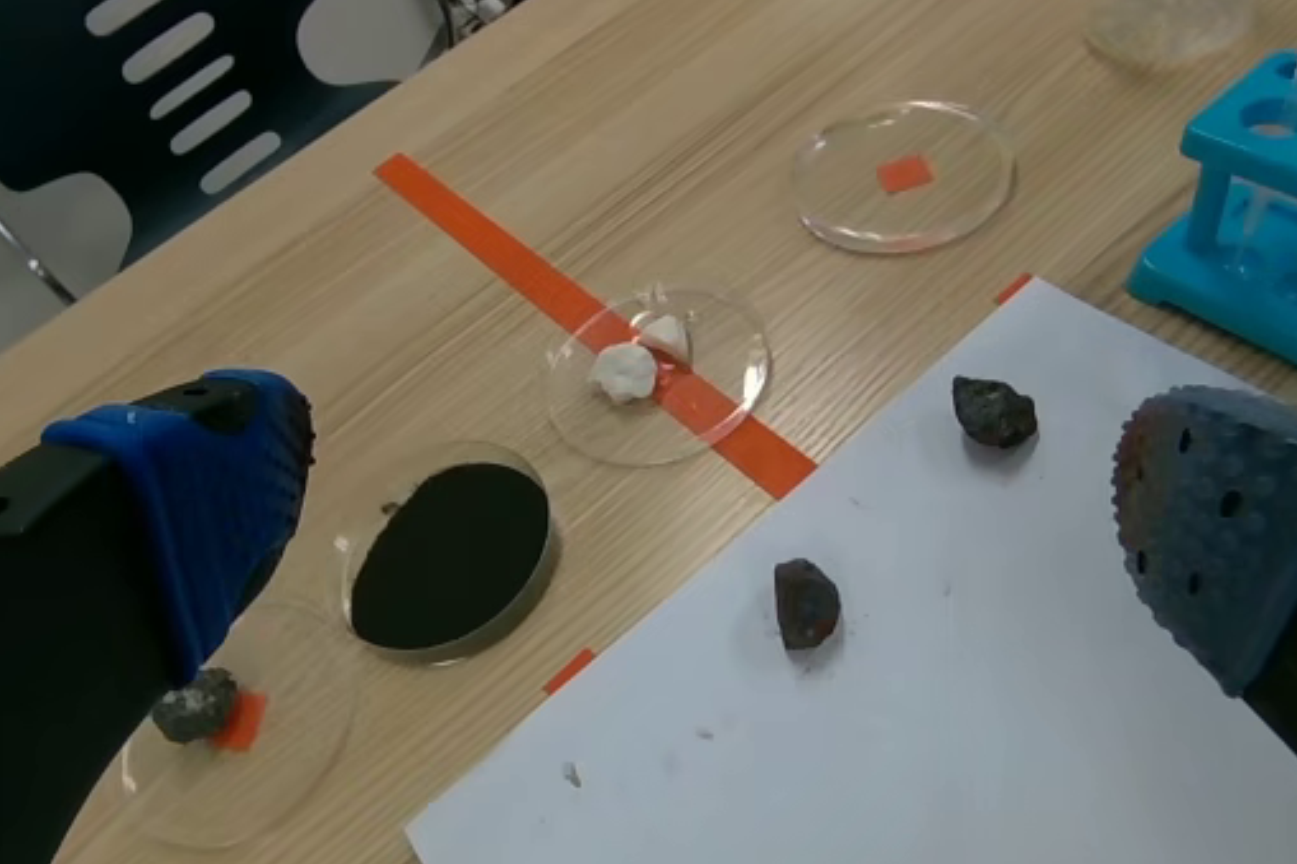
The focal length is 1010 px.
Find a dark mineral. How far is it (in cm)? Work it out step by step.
Pixel: (995, 414)
Endpoints: (956, 412), (1033, 412)
Size in the image = 1033 − 956 = 77 px
Real size ≈ 2.5 cm
Depth = focal length × real size ÷ size in the image = 1010 × 2.5 ÷ 77 = 32.8 cm
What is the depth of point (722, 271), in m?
0.425
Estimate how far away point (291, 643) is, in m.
0.365
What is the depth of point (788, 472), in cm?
35.3
